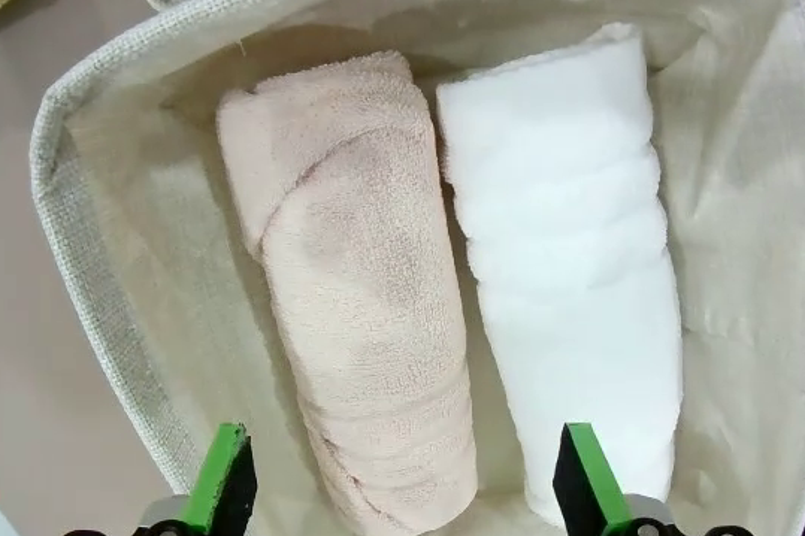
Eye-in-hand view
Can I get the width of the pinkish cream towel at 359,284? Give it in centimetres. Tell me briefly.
The pinkish cream towel at 359,284 is roughly 6.8cm across.

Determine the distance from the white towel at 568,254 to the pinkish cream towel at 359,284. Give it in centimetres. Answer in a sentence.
Measured point to point, the white towel at 568,254 and the pinkish cream towel at 359,284 are 6.9cm apart.

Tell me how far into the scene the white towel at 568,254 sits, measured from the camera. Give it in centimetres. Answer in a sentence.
The camera sees the white towel at 568,254 at a depth of 16.9cm.

